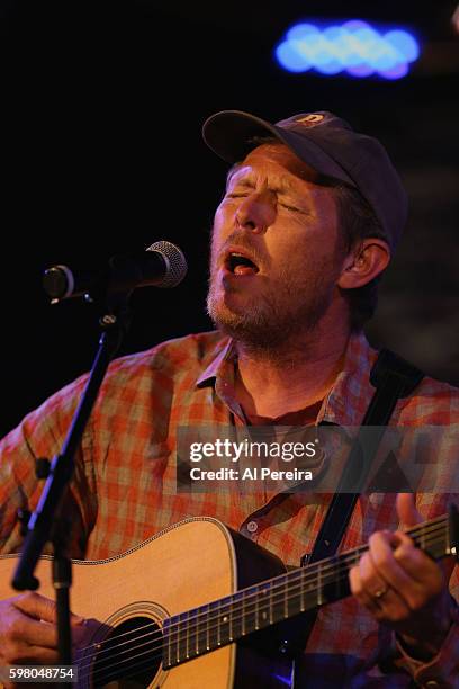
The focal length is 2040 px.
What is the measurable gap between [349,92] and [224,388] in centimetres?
315

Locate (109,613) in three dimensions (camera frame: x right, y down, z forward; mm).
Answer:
(-340, 760, 5770)

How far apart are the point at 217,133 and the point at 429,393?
4.11 feet

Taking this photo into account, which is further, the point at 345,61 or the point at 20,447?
the point at 345,61

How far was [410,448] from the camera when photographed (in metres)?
6.26

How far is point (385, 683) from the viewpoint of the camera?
5.77 m

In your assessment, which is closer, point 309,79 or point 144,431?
point 144,431

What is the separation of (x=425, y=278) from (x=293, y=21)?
1.34m

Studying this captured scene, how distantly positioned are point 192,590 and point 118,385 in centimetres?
168

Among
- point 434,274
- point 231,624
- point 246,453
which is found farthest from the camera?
point 434,274

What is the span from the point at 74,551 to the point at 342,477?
1.06 metres

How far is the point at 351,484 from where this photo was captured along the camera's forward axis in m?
6.07

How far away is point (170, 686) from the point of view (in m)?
5.28

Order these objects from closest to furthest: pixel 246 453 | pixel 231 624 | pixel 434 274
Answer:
pixel 231 624, pixel 246 453, pixel 434 274

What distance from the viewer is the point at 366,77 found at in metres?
9.50

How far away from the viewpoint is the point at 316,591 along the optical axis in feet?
16.3

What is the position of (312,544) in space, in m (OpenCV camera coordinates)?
(0.24, 0.59, 5.99)

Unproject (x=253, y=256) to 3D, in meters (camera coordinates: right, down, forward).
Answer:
(0.08, -0.29, 6.62)

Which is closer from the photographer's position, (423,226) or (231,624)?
(231,624)

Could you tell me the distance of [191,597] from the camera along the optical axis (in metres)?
5.47

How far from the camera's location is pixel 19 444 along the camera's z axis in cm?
700

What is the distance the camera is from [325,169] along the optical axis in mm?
6633

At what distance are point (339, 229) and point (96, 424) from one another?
1062mm
